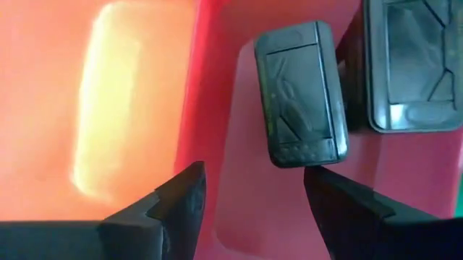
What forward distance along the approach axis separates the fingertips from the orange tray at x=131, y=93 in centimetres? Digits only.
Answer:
11.0
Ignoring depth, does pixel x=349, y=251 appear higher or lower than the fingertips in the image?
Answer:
lower
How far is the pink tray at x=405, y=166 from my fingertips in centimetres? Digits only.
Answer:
11.6
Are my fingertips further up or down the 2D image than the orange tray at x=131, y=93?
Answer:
down
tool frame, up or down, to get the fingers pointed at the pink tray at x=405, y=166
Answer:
down
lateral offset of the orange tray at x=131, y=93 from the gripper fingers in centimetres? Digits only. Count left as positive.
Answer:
+10.2
